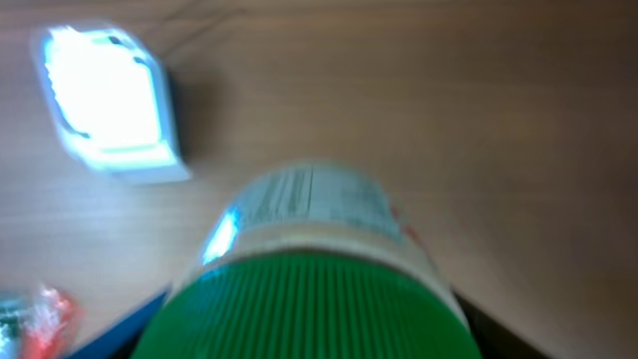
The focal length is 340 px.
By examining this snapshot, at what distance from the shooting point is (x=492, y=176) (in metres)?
0.375

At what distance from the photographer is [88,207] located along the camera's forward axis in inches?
14.86

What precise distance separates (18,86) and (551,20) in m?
0.645

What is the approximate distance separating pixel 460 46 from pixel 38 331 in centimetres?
56.6

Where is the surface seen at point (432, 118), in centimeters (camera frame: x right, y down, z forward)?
(12.7, -6.9, 38.7)

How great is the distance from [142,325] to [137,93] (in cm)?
29.9

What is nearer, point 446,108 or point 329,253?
point 329,253

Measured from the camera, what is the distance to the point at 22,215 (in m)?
0.378

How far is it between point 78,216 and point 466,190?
17.04 inches

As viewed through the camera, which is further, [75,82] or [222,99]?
[222,99]

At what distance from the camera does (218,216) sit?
37.3 centimetres

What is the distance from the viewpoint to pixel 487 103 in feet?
1.274

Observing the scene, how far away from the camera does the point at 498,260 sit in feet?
1.183

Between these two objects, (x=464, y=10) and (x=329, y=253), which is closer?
(x=329, y=253)

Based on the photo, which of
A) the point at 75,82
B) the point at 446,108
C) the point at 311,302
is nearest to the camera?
the point at 311,302

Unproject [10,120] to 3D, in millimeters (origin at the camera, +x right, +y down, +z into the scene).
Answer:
(-372, -71, 397)

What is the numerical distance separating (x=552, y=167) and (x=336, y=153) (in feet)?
0.773

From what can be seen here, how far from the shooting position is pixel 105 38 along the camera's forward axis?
31.1 cm

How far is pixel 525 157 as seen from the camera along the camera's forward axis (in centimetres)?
37.8

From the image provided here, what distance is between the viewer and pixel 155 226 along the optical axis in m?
0.373

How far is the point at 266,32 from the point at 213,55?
0.070 metres

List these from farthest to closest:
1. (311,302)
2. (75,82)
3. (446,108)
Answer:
(446,108) > (75,82) > (311,302)

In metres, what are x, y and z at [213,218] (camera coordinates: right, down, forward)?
(-0.116, 0.043, 0.373)
